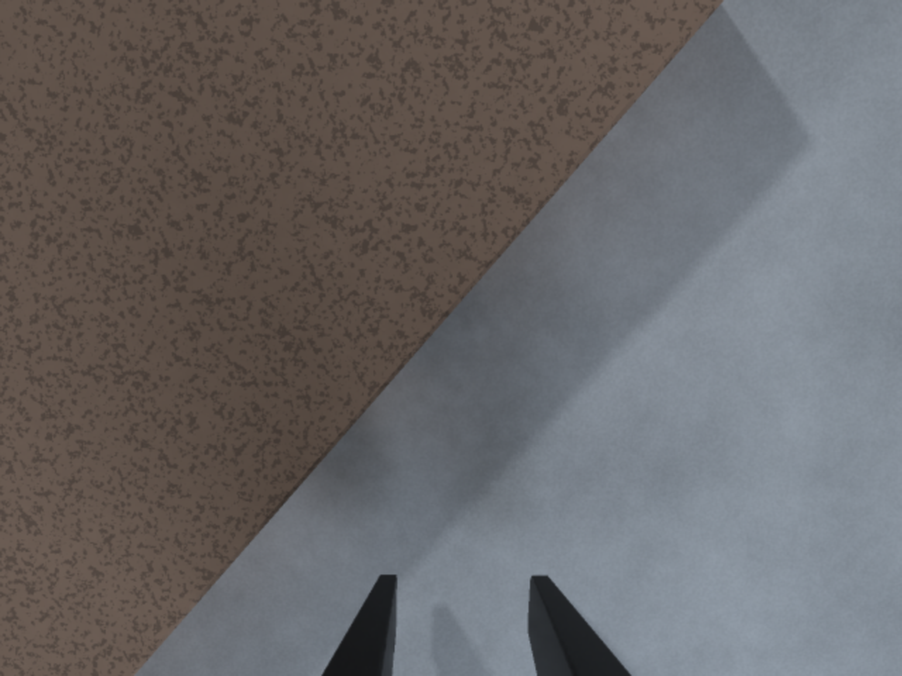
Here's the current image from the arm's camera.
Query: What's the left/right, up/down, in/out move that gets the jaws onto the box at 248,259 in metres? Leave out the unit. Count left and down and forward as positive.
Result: (0.04, -0.08, -0.01)
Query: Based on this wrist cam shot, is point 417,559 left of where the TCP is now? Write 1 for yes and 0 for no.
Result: 1
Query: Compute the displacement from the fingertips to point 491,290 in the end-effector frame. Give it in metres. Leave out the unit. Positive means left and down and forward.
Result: (-0.01, -0.07, 0.02)
